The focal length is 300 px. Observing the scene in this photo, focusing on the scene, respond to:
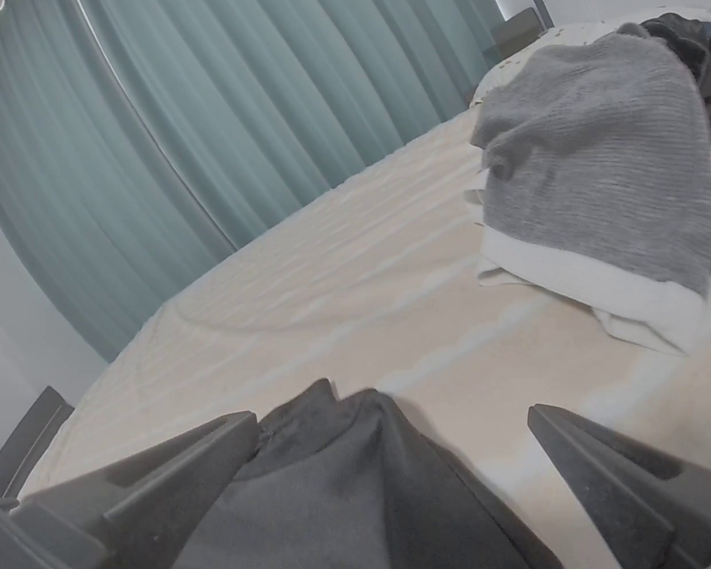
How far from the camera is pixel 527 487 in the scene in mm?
90

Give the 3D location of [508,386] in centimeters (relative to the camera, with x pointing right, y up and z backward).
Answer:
(7.2, -5.0, -12.9)

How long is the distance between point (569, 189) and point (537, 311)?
0.073m

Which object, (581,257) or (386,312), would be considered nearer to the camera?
(581,257)

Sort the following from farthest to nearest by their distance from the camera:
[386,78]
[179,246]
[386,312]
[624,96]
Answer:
[179,246]
[386,78]
[386,312]
[624,96]

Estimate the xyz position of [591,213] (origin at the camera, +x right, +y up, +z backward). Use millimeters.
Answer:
(123, 36, -125)

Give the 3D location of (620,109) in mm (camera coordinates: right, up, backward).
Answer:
(131, 87, -100)

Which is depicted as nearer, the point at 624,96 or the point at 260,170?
the point at 624,96

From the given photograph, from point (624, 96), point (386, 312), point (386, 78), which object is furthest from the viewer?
point (386, 78)

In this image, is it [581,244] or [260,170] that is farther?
[260,170]

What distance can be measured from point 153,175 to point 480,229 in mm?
1619

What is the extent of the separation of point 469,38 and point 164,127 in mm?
1500

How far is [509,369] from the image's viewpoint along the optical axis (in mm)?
135

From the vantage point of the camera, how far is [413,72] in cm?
112.6

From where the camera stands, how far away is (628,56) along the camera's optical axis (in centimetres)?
10.0

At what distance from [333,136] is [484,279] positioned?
124.4cm

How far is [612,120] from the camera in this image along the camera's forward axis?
0.345 ft

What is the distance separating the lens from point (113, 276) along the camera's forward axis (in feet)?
5.202

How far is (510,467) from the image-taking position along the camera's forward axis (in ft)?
0.329

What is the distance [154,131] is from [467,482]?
5.512 ft

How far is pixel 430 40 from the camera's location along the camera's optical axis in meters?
1.087

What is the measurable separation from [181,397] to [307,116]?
1214 millimetres

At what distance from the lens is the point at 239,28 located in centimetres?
97.9
